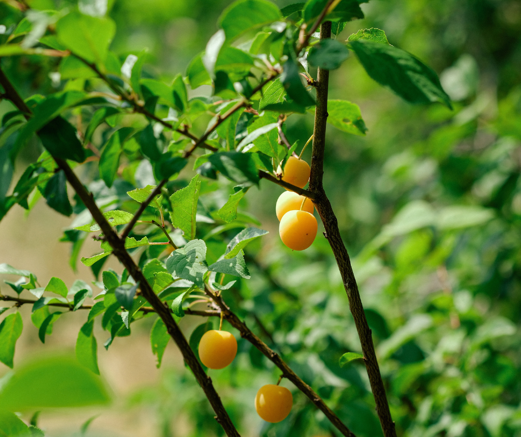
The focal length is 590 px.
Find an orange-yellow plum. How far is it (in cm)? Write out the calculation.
Pixel: (217, 349)
Opposite edges: (205, 365), (229, 332)
Size in the image = √((229 - 205)² + (365 - 332)²) = 41 px
Real size ≈ 2.8 cm
Distance from the camera = focal length · real size / size in the image = 590 · 2.8 / 41 = 40.3 cm
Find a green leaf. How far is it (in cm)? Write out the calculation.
Pixel: (400, 72)
Opposite edges: (351, 41), (451, 106)
Size in the image = √((451 - 351)² + (106 - 41)²) = 119 px
Real size ≈ 6.6 cm
Distance from the camera = focal length · real size / size in the image = 590 · 6.6 / 119 = 32.7 cm
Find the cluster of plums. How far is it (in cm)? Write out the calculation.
Pixel: (295, 207)
Opposite edges: (293, 156), (297, 249)
Size in the image = √((297 - 293)² + (249 - 156)²) = 93 px
Real size ≈ 6.2 cm
Distance from the camera = focal length · real size / size in the image = 590 · 6.2 / 93 = 39.3 cm
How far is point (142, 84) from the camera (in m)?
0.340
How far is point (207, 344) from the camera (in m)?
0.405
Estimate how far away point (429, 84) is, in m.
0.321
